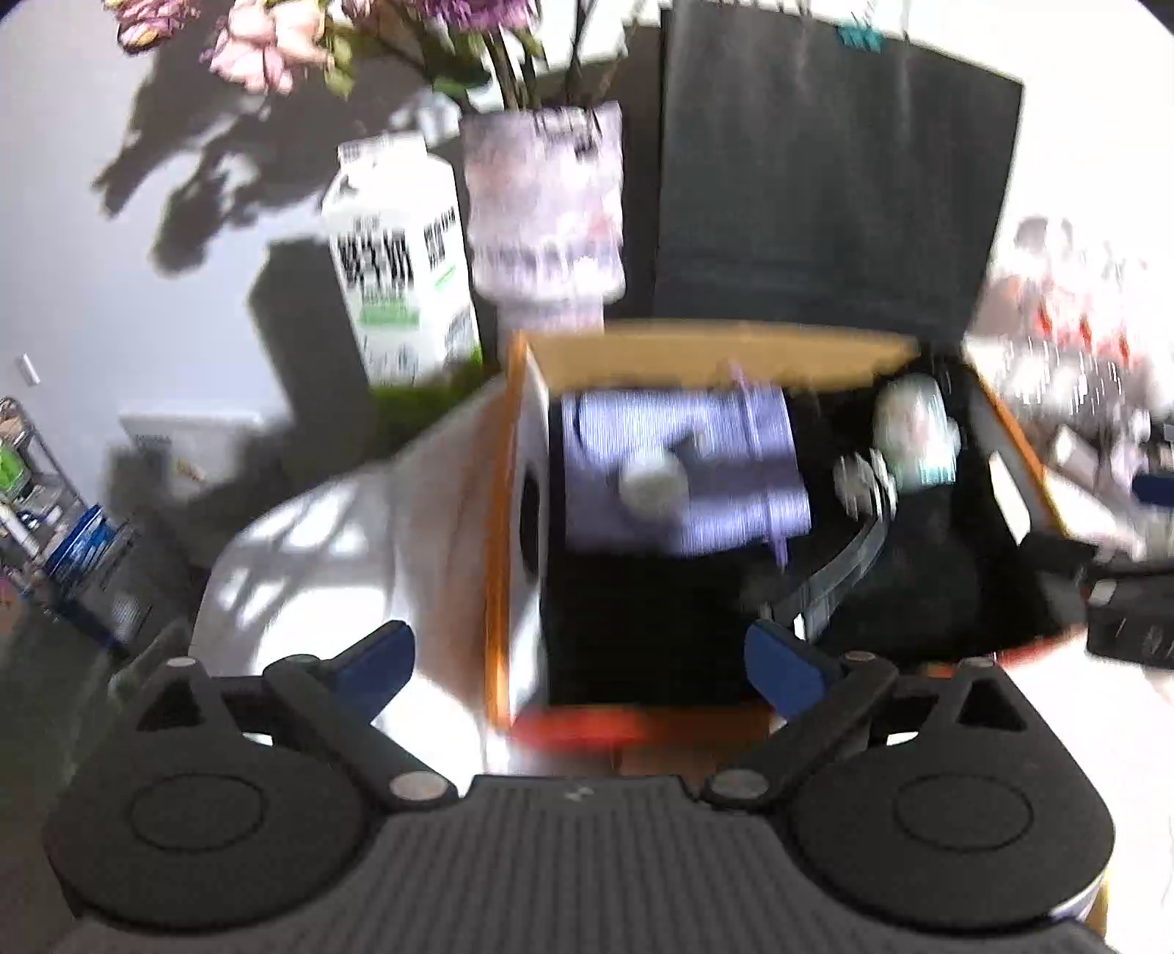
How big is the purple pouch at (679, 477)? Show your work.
Physical span ≈ 14.1 cm
Endpoints: (564, 481), (799, 474)
Span in pixels = √((799 - 564)² + (481 - 474)²) = 235 px
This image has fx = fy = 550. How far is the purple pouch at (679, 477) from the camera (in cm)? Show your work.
Distance = focal length · physical span / span in pixels = 550 · 14.1 / 235 = 33.0 cm
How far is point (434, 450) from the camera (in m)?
0.309
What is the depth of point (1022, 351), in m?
0.429
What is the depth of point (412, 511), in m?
0.288
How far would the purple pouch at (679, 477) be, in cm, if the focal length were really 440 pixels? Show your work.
Distance = focal length · physical span / span in pixels = 440 · 14.1 / 235 = 26.4 cm
